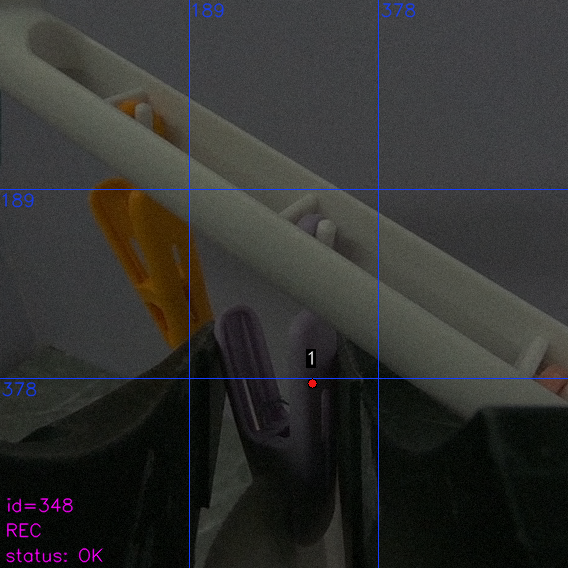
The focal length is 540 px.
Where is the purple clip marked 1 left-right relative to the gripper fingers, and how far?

right: 8 millimetres

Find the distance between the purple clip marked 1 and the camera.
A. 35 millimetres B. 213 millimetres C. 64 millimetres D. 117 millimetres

D

